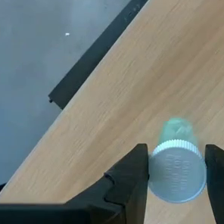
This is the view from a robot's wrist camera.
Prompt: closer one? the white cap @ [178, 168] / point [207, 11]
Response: The white cap @ [178, 168].

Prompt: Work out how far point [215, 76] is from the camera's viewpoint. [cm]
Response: About 15.9 centimetres from the camera.

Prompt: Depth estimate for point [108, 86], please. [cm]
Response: Its depth is about 18.0 centimetres.

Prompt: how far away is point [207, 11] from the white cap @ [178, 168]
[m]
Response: The distance is about 0.120 metres.

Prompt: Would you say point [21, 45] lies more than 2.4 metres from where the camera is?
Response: no

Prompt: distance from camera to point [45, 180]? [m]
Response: Looks like 0.190 metres.

